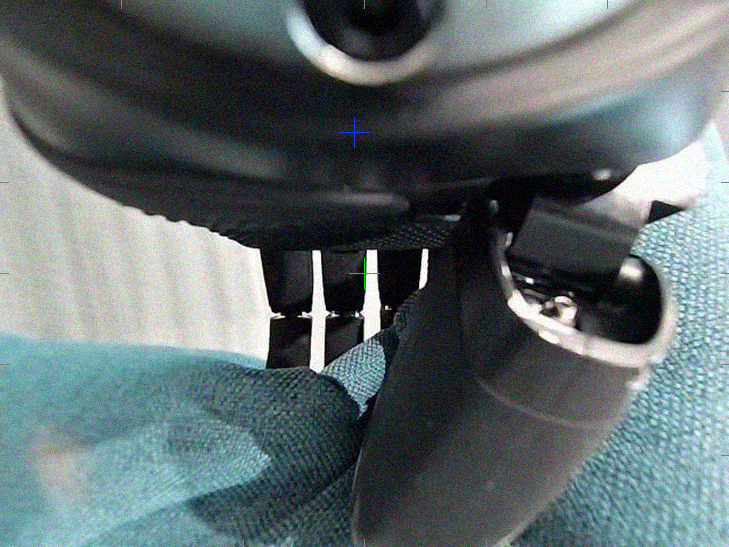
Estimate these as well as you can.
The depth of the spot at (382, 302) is 14.0 centimetres.
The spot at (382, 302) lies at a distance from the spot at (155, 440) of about 8.5 centimetres.
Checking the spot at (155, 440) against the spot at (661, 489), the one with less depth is the spot at (661, 489).
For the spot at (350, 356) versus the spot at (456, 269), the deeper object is the spot at (350, 356).
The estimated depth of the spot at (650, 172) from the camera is 6.1 centimetres.
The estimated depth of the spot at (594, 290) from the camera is 6.2 centimetres.
